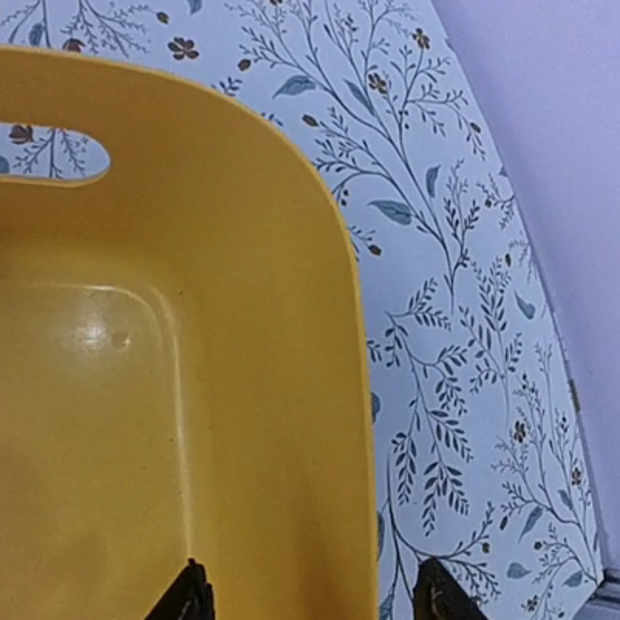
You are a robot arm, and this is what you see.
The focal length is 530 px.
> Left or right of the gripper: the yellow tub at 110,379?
Left.
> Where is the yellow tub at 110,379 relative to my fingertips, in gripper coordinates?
Left 81 mm, then down 26 mm, then forward 114 mm.
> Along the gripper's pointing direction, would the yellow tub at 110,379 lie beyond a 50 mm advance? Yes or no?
Yes.
